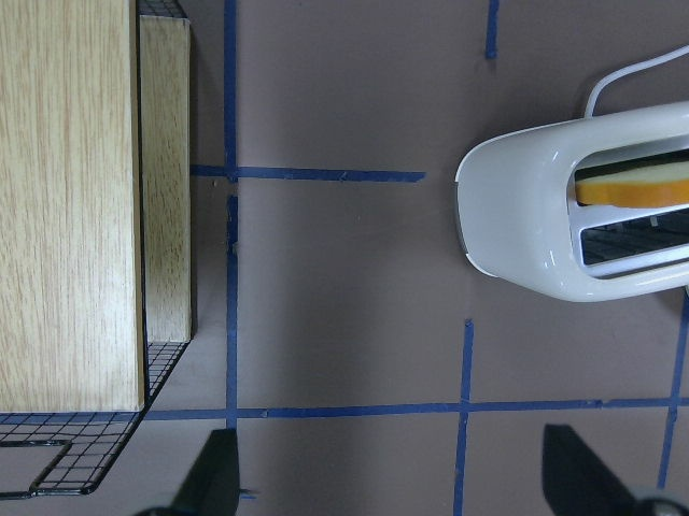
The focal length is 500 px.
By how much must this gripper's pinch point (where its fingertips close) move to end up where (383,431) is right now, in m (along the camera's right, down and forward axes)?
(0.026, 0.122, 0.362)

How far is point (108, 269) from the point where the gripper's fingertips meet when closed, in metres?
0.206

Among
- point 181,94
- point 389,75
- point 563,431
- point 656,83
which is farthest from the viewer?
point 656,83

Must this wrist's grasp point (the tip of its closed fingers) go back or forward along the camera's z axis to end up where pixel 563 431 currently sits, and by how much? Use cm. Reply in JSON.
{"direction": "back", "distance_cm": 2.3}

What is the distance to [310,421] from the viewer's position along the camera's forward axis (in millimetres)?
511

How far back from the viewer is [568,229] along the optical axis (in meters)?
0.340

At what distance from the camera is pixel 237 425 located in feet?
1.645

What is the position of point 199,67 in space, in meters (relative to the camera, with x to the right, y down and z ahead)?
(-0.133, -0.174, 0.448)

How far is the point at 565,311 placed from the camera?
0.528 meters

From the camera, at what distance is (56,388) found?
29.8 cm

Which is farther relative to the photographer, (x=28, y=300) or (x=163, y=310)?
(x=163, y=310)

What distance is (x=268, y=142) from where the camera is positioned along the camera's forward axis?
0.466 m

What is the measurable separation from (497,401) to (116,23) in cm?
47.9

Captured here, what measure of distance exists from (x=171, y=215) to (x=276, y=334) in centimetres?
15.0

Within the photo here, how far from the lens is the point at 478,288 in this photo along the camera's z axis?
1.682 ft

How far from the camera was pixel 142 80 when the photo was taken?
433mm

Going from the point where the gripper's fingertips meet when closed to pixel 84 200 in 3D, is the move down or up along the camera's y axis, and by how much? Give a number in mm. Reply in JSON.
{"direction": "up", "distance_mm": 91}

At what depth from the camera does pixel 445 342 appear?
1.695 ft

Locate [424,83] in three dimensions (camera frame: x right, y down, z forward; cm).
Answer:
(7.4, -16.9, 47.6)

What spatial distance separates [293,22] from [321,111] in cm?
8.2

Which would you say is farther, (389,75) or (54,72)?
(389,75)

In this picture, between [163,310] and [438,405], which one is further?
[438,405]

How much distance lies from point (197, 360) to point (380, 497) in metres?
0.243

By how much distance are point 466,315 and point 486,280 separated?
42mm

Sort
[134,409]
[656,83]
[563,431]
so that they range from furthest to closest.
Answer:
1. [656,83]
2. [134,409]
3. [563,431]

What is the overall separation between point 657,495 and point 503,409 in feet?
0.744

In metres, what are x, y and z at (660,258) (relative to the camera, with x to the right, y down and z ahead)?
(0.226, -0.001, 0.360)
